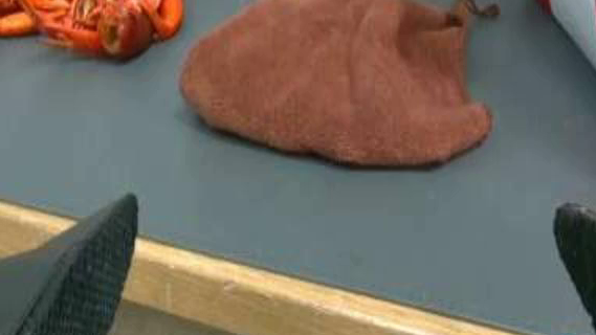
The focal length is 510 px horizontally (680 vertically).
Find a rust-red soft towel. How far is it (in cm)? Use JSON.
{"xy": [339, 68], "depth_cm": 25.8}
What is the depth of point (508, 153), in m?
0.27
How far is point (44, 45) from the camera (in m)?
0.35
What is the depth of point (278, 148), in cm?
25.8
